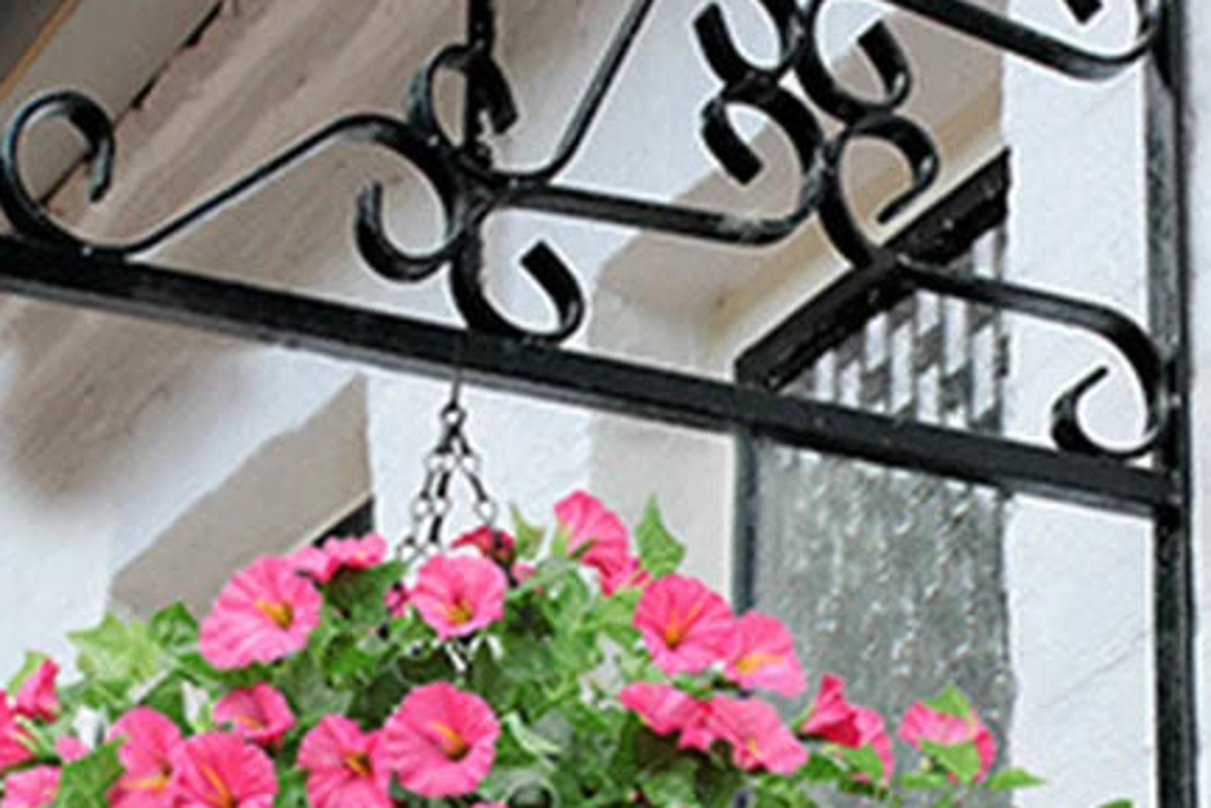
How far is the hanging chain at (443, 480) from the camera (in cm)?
278.3
